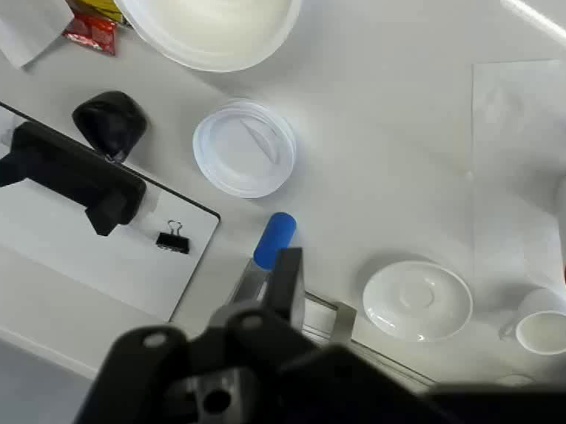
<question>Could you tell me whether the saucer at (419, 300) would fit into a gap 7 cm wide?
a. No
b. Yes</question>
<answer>a.</answer>
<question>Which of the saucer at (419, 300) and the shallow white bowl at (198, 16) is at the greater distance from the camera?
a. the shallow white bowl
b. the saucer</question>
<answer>b.</answer>
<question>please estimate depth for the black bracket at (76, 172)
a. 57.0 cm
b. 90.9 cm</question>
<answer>a.</answer>
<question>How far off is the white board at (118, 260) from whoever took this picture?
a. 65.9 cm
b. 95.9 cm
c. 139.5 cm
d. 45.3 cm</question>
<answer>a.</answer>
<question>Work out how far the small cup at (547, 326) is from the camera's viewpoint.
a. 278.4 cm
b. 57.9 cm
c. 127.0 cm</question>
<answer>b.</answer>
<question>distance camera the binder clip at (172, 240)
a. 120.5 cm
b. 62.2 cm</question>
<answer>b.</answer>
